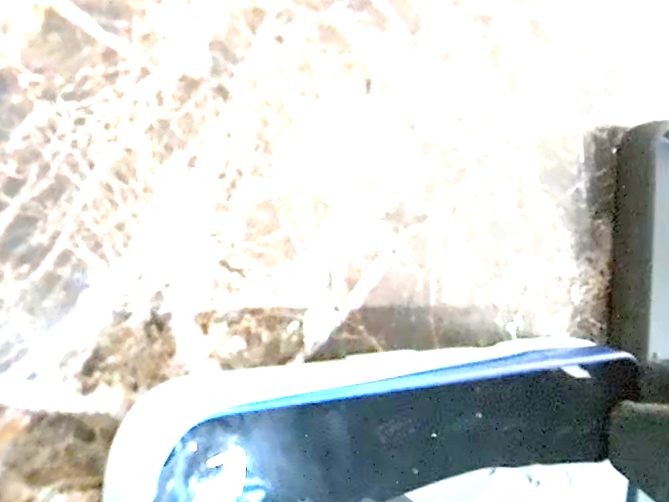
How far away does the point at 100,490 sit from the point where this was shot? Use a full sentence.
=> The point at 100,490 has a depth from the camera of 9.9 centimetres.
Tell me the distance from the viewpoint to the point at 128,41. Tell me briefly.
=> The depth of the point at 128,41 is 10.1 centimetres.
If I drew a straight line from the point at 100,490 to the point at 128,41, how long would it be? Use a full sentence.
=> The segment joining the point at 100,490 and the point at 128,41 has a length of 6.5 centimetres.
